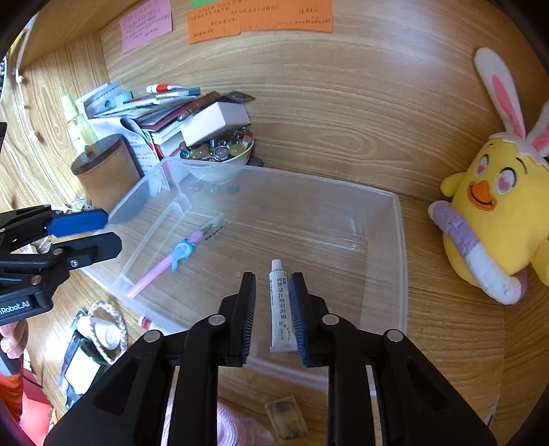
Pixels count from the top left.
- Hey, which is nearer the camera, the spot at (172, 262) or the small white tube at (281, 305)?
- The small white tube
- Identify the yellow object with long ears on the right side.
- It is a plush toy chick wearing white and pink bunny ears.
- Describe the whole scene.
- A clear plastic bin sits on a wood-grain surface with a few small items inside it, and black gripper jaws reach in from the bottom of the view. Around it are a yellow plush toy, a bowl of small round objects, a brown canister and a pile of papers and pens. Another black gripper enters from the left, with part of a hand below it.
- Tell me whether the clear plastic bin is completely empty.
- No, it has items inside.
